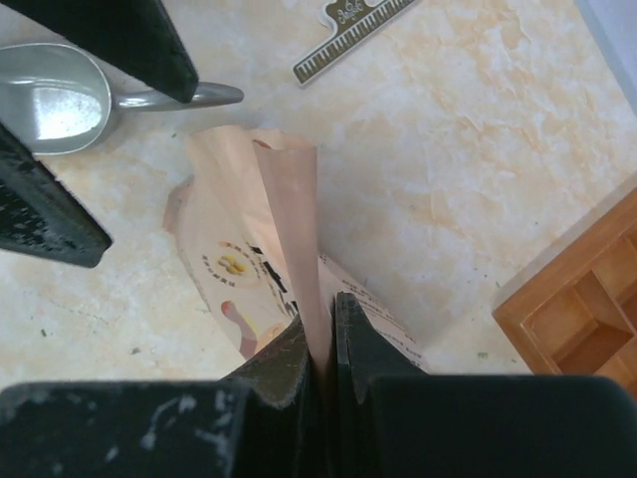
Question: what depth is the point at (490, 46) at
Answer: ~40.9 cm

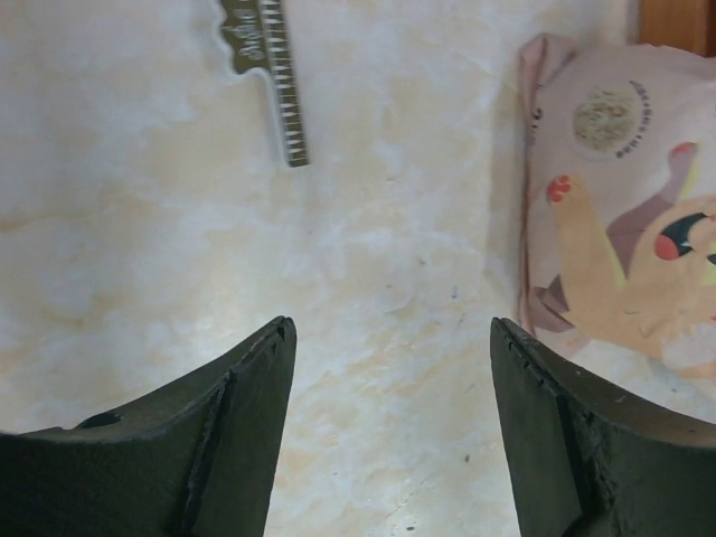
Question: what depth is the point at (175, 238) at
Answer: ~28.4 cm

